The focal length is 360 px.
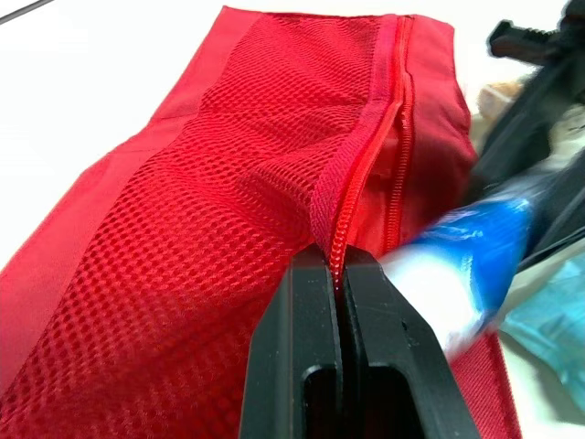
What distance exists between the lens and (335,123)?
15.1 cm

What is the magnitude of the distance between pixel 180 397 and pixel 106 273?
5.0cm

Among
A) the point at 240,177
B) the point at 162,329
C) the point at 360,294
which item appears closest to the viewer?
the point at 360,294

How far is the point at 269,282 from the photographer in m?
0.107

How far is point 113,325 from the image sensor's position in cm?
10.9

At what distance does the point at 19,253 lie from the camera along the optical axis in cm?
15.3

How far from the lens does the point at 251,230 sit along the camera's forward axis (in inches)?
4.72

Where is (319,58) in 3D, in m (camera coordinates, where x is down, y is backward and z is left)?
(-0.088, -0.194, -0.014)

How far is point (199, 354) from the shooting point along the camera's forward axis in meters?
0.101

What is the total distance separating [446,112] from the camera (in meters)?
0.181

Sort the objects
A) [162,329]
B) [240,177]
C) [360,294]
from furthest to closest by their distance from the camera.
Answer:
[240,177] > [162,329] > [360,294]

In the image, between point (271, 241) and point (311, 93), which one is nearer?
point (271, 241)

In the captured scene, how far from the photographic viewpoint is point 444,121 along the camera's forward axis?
176 mm

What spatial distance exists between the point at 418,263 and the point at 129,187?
0.382 feet

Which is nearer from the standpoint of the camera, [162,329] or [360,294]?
[360,294]

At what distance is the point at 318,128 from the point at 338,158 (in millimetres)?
51

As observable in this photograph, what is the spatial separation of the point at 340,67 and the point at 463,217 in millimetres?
108

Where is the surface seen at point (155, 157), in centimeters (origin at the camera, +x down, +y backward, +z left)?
(-2.8, -16.1, 6.2)

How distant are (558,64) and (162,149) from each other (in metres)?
0.165

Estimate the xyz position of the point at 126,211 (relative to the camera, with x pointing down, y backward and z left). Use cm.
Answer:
(-0.3, -13.6, 6.4)

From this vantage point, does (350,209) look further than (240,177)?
No

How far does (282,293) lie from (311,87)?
0.134 metres

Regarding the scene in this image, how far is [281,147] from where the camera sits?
0.153 meters
